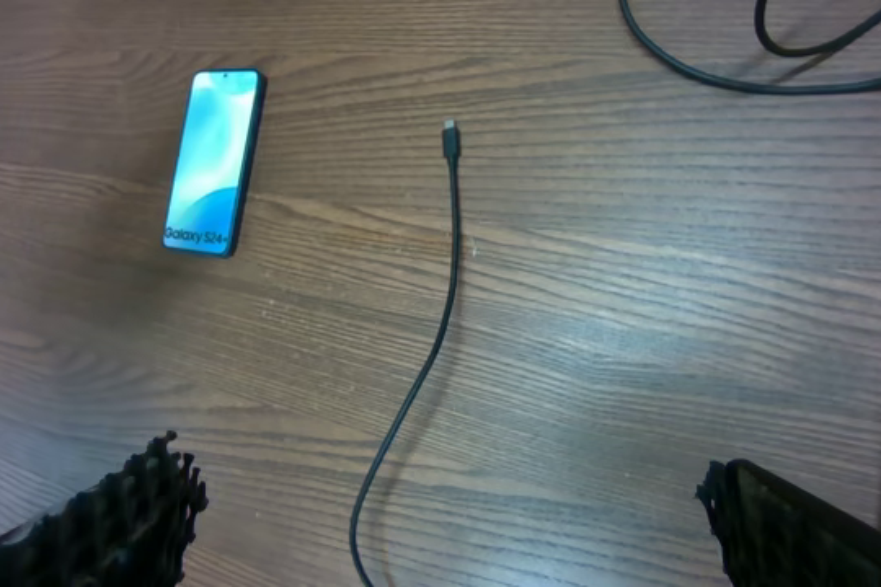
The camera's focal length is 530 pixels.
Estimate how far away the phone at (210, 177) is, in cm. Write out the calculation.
Actual size ≈ 15.6 cm
Edge pixels: (197, 252), (231, 70)
Apparent size = √((231 - 197)² + (252 - 70)²) = 185 px
Depth = focal length · actual size / apparent size = 530 · 15.6 / 185 = 44.7 cm
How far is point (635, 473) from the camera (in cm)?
31.9
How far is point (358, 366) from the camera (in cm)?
38.6
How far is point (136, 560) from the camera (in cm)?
8.0
